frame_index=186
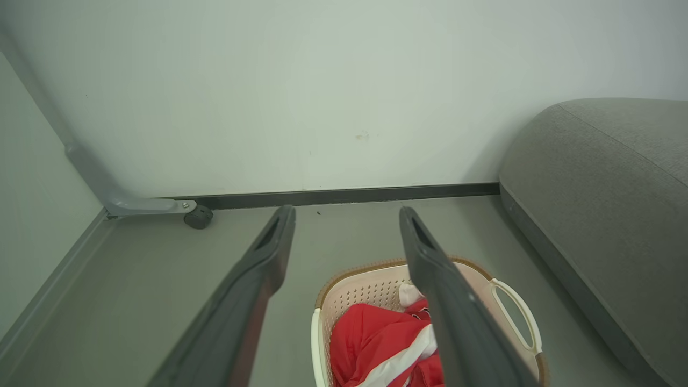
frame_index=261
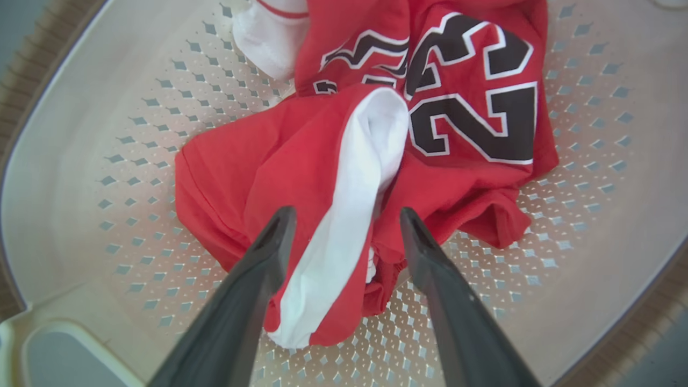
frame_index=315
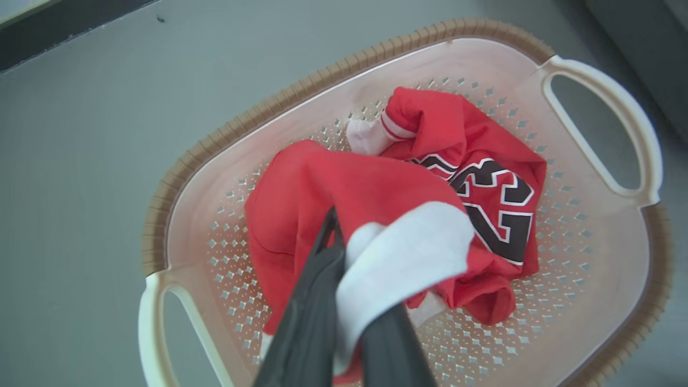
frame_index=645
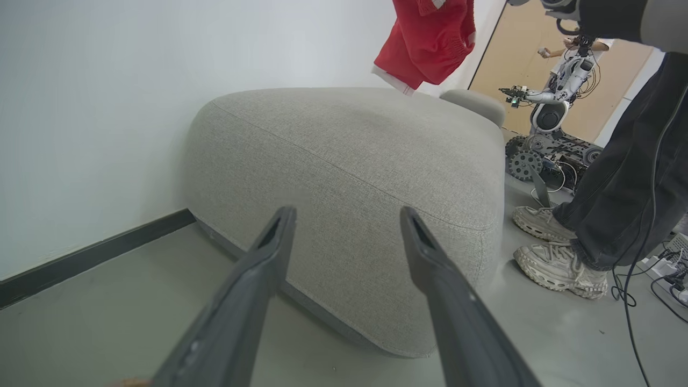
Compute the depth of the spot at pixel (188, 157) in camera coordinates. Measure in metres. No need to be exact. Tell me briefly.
Looks like 0.44 m.
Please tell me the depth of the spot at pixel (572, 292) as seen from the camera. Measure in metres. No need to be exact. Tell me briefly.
Estimated at 0.77 m.
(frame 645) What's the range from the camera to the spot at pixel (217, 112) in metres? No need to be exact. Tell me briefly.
Depth: 0.41 m.
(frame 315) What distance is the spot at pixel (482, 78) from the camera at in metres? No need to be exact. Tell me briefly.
0.20 m or so.
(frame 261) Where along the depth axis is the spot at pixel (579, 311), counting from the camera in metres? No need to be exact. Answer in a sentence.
Its depth is about 0.11 m.
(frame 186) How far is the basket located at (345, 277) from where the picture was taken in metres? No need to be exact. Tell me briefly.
About 0.41 m from the camera.
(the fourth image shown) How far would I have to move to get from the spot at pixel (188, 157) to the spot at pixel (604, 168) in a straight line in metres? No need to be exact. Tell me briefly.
Just about 1.08 m.
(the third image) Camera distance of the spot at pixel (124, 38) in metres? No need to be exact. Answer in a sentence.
It's roughly 0.31 m from the lens.
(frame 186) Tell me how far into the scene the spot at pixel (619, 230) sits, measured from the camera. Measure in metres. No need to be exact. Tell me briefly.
About 0.39 m from the camera.
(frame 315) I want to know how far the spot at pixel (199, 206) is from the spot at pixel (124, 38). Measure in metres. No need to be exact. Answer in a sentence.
I'd say 0.32 m.
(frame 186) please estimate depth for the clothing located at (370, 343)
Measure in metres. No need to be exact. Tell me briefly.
Approximately 0.40 m.
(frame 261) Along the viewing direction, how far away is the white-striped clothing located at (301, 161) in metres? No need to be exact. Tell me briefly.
About 0.13 m from the camera.
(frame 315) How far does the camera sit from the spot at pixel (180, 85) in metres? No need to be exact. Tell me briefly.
0.31 m, roughly.
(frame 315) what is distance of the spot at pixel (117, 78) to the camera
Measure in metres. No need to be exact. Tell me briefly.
Maybe 0.30 m.
